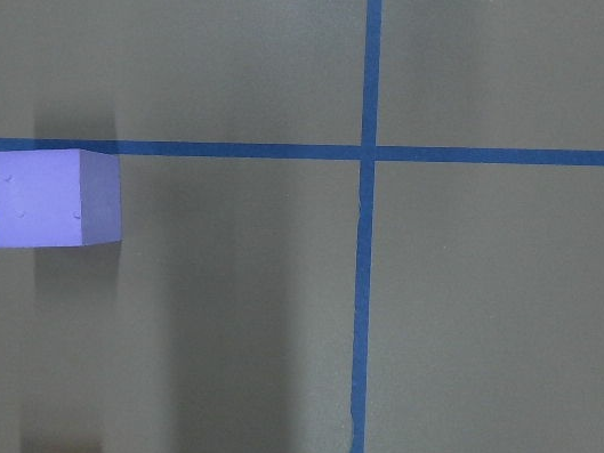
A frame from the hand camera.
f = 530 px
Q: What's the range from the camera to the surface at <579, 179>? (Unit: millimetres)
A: 356
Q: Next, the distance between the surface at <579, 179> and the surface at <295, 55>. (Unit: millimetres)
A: 208
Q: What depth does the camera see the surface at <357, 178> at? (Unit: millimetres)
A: 365
